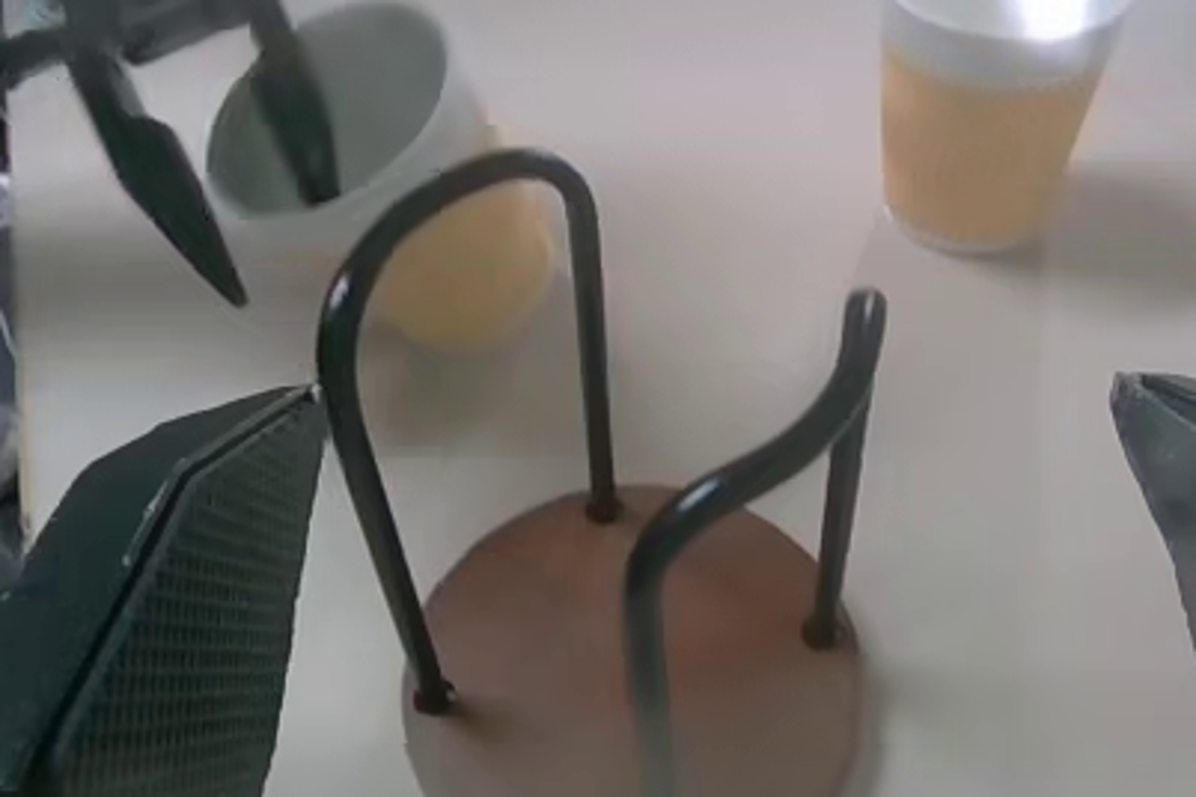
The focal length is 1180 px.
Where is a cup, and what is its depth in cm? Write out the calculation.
Pixel: (1030, 63)
Opposite edges: (882, 86), (1096, 86)
Span in the image = 1096 - 882 = 214 px
Real span ≈ 6.0 cm
Distance = focal length × real span / span in the image = 1180 × 6.0 / 214 = 33.1 cm
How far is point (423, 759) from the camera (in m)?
0.262
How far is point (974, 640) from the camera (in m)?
0.275
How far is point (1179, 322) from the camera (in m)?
0.352
